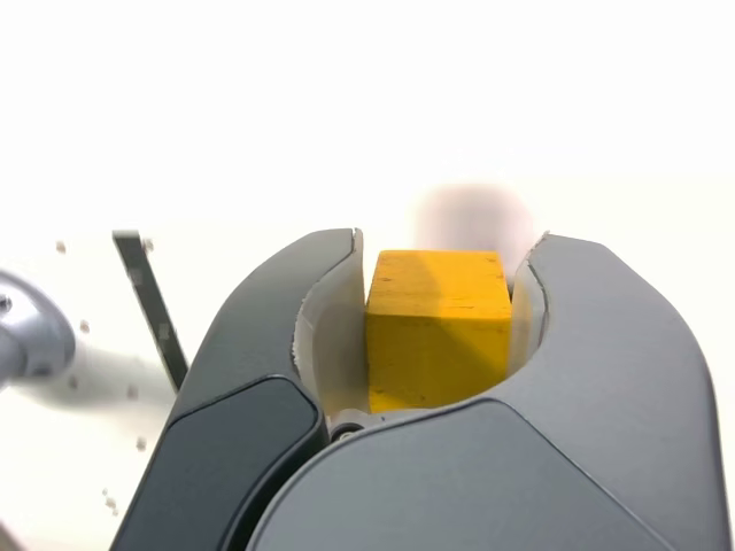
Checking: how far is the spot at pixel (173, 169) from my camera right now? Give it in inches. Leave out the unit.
10.2

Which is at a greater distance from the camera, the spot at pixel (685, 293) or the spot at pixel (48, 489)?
spot at pixel (48, 489)

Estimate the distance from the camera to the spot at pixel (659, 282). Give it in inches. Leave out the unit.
10.3

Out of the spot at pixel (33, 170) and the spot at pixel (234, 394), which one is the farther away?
spot at pixel (33, 170)

